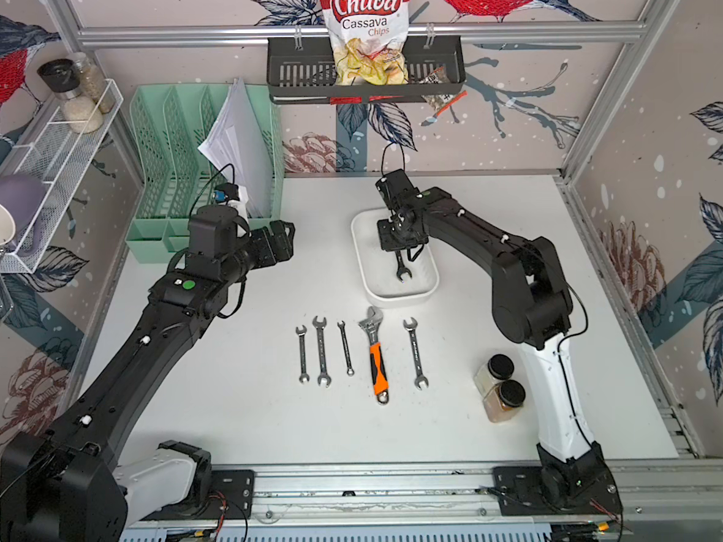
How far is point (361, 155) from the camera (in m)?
1.248
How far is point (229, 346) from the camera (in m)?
0.924
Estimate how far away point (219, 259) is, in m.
0.605
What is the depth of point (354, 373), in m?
0.884
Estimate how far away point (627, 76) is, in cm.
101.5
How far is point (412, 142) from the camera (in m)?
1.231
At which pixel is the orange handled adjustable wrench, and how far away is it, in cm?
(381, 389), 85.7 cm
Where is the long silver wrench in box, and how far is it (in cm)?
(421, 379), 87.3 cm
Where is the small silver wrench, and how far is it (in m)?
(304, 378), 0.875 m
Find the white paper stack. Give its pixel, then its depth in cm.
(238, 141), 95.2 cm
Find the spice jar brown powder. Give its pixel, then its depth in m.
(503, 400), 0.755 m
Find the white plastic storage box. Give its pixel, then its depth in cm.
(379, 272), 102.0 cm
